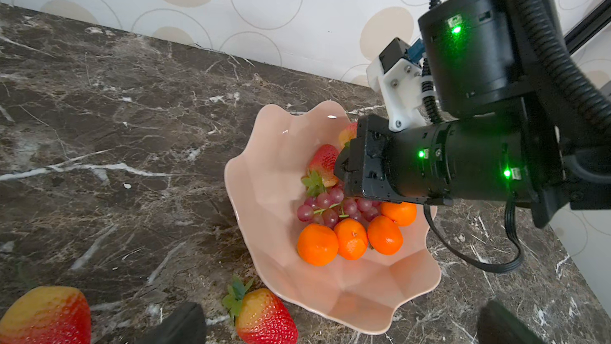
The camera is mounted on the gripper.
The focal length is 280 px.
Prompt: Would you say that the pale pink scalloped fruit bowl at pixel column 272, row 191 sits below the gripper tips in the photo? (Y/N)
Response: N.

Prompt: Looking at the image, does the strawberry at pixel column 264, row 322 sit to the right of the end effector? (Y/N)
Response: N.

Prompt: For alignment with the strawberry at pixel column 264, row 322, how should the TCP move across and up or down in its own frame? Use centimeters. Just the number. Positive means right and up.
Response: -6.1, -12.9

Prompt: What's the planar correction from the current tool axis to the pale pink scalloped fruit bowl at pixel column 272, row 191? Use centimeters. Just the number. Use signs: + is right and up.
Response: -7.4, -8.6

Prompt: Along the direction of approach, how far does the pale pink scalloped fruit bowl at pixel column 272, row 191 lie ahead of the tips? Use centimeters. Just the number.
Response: 20.9

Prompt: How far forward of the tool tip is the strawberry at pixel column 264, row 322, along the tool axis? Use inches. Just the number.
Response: 3.6

